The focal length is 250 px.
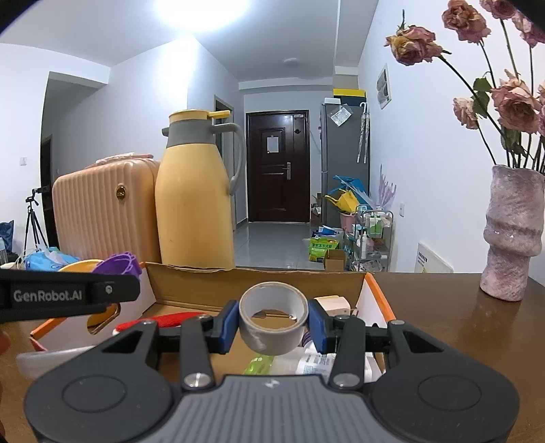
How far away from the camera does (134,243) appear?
41.4 centimetres

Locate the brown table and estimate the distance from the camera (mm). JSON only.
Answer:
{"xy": [442, 307], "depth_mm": 330}

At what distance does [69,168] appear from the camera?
2778 millimetres

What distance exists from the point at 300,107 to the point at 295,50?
140.5 centimetres

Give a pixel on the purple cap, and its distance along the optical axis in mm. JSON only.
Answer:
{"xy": [117, 263], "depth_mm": 181}

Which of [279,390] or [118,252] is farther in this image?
[118,252]

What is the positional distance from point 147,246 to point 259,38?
3238 mm

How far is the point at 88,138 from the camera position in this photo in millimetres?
2606

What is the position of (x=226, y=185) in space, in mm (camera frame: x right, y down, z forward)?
(-80, -103, 416)

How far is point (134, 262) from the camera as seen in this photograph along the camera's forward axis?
0.568ft

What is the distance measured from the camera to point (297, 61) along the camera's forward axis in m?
3.06

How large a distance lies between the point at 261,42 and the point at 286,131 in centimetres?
190.7

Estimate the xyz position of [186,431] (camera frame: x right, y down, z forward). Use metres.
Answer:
(-0.017, 0.036, 0.037)

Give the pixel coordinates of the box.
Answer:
(254,280)

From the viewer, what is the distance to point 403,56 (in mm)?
221

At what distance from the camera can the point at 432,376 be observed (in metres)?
0.05

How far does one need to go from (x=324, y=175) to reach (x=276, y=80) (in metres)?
2.40

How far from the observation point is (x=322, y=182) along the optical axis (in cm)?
284.4

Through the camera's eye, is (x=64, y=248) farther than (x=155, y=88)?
No

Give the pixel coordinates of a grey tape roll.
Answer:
(273, 316)

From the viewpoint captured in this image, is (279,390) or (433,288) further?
(433,288)
